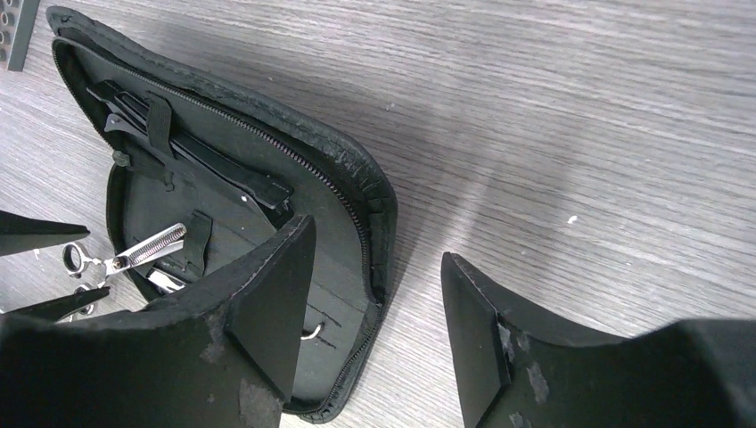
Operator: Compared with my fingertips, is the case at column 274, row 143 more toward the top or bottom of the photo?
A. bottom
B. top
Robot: B
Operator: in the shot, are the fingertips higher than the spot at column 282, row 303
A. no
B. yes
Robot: B
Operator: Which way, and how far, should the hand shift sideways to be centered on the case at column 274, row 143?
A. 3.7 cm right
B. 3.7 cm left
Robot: B
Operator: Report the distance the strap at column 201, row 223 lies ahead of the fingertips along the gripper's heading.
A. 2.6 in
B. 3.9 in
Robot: A
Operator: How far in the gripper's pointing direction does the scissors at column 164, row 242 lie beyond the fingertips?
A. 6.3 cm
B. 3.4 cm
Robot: A
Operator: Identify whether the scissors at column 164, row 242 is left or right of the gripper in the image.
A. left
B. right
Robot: A
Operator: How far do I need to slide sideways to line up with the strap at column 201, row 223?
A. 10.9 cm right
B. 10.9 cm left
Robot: B
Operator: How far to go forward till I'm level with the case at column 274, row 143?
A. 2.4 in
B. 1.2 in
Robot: B
